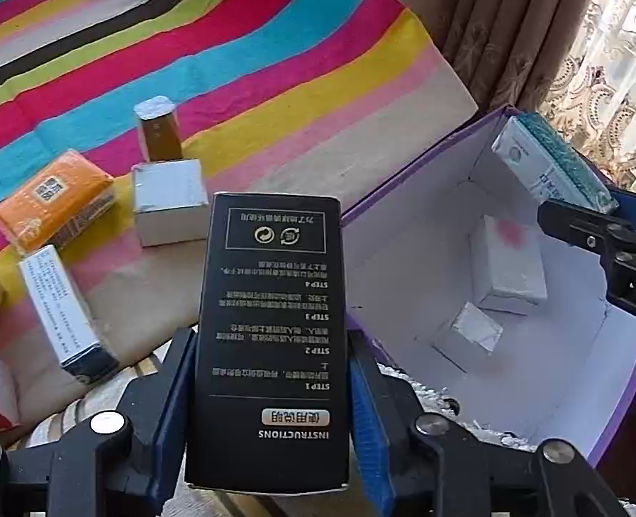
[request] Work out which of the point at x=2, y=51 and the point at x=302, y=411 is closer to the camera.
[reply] The point at x=302, y=411
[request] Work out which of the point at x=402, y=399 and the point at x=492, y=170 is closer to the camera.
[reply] The point at x=402, y=399
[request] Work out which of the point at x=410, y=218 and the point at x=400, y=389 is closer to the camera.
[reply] The point at x=400, y=389
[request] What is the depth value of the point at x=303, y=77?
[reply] Around 38.3 cm
